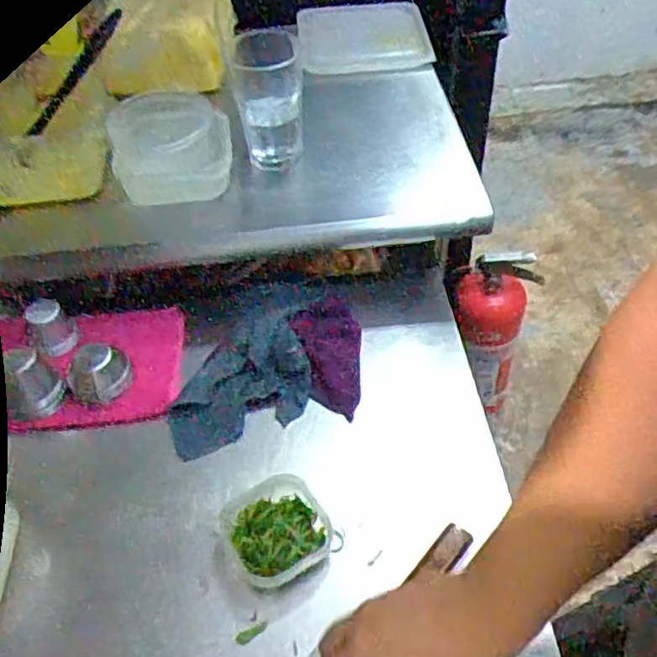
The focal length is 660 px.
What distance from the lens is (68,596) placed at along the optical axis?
55.1cm

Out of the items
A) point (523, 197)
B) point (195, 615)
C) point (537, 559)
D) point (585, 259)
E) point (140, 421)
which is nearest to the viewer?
point (537, 559)

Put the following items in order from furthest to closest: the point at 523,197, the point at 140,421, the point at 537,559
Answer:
the point at 523,197 → the point at 140,421 → the point at 537,559

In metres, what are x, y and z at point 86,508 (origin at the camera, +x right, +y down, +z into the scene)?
(-0.222, 0.166, 0.602)

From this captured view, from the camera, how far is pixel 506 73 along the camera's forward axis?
80.39 inches

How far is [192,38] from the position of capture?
2.588ft

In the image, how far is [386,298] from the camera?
30.81 inches

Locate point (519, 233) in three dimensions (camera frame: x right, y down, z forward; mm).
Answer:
(540, -267, 1851)

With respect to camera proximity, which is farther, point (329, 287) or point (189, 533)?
point (329, 287)

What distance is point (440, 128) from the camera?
813 millimetres

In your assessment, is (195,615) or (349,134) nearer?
(195,615)

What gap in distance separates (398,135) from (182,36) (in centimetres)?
28.4

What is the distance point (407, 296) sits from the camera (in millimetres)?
793

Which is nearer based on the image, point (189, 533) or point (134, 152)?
point (189, 533)

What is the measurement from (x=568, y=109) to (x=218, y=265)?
1870 millimetres

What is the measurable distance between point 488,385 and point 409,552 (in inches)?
34.80

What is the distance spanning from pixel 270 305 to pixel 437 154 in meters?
0.286

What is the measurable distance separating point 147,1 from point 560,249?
4.419 feet

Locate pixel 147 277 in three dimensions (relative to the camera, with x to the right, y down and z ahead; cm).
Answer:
(-19.3, -5.4, 69.8)

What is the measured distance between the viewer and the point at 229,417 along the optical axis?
658mm

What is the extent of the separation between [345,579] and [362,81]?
61.8cm

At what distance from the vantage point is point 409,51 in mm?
889

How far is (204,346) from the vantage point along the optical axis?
2.282ft
